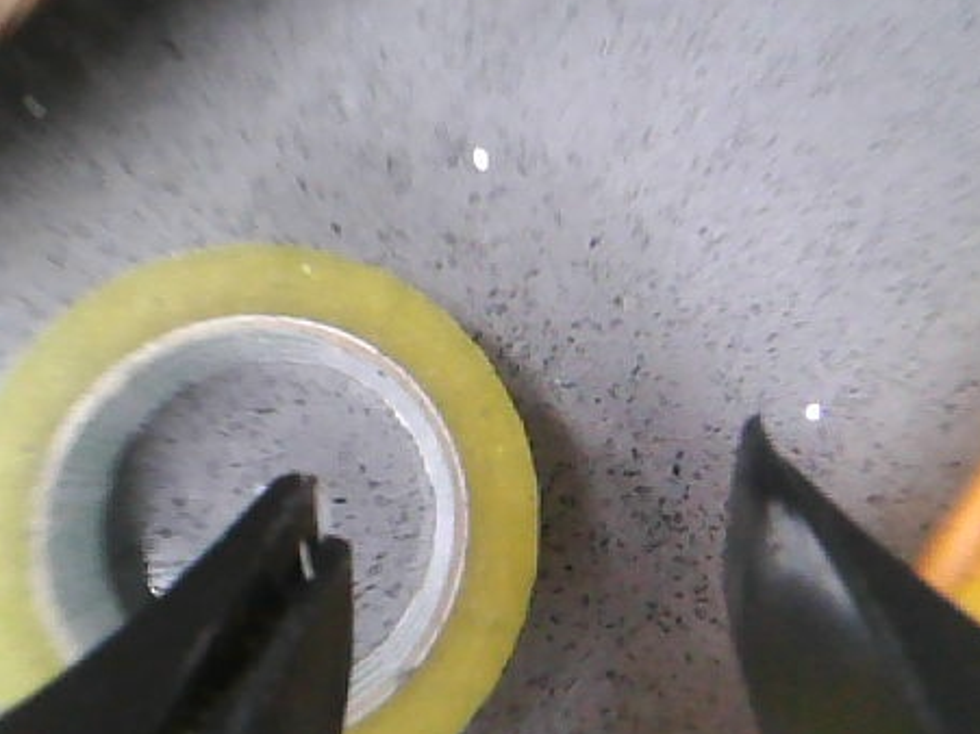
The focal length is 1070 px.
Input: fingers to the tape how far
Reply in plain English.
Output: Around 11.0 cm to the tape.
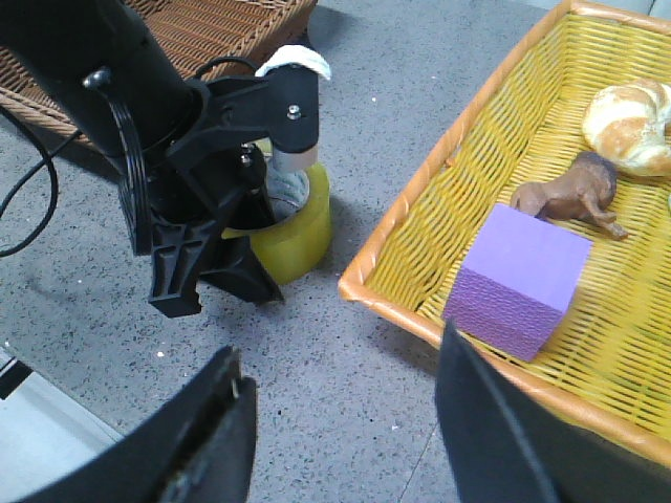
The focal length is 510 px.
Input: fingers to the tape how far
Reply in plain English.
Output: Around 24.0 cm to the tape.
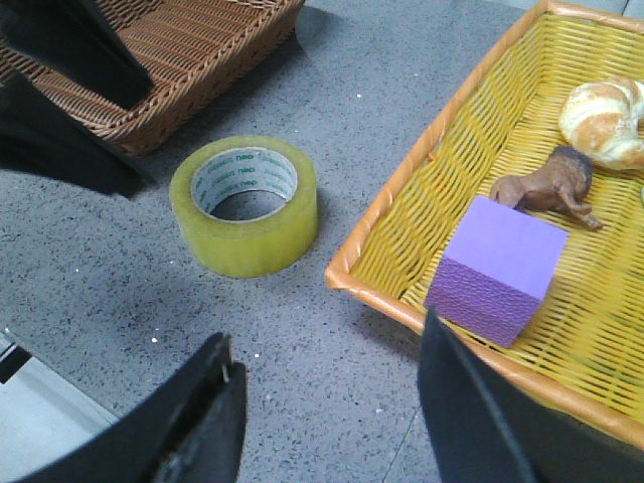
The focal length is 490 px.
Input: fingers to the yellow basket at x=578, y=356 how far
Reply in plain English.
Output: Around 26.6 cm to the yellow basket at x=578, y=356.
